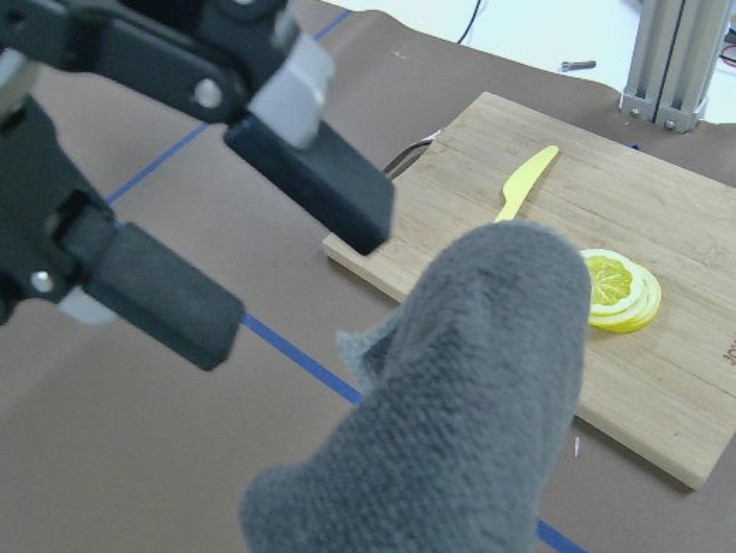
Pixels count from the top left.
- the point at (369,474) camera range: 13.5 centimetres
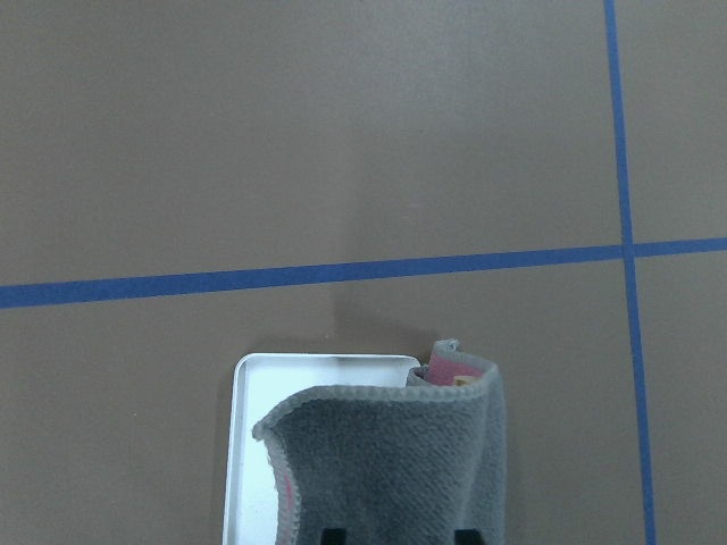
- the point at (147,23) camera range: 26.0 centimetres
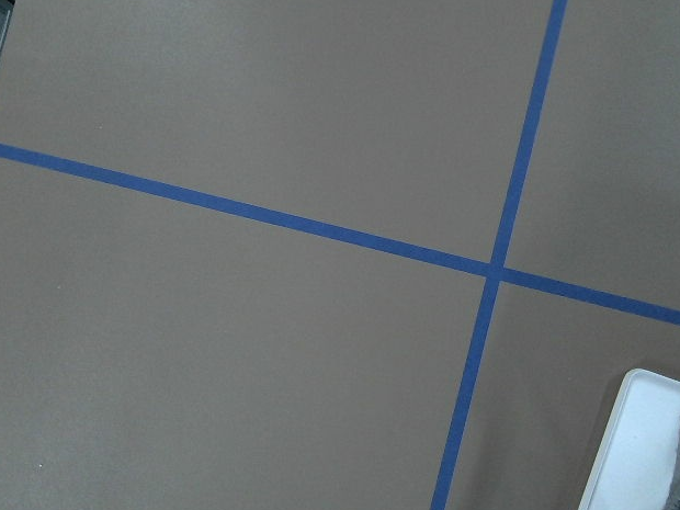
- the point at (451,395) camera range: 36.2 centimetres
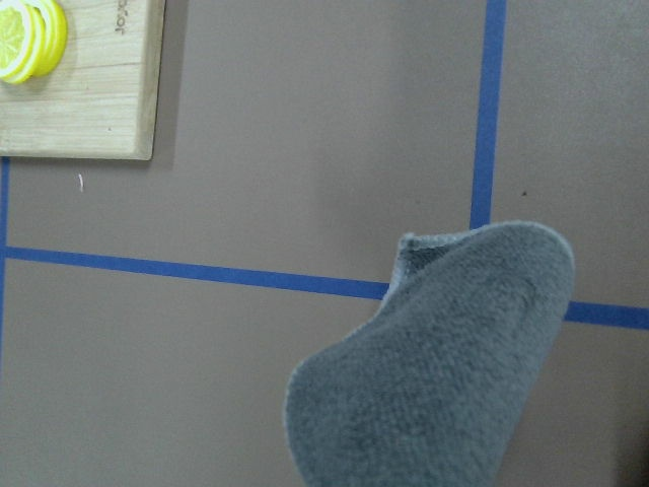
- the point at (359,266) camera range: 27.5 centimetres
